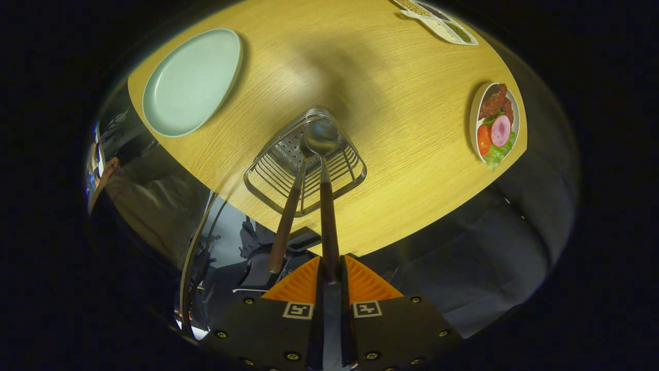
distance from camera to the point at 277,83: 0.157 metres
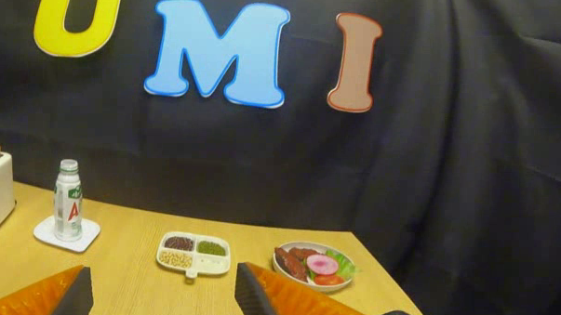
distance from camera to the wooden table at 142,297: 0.429 metres
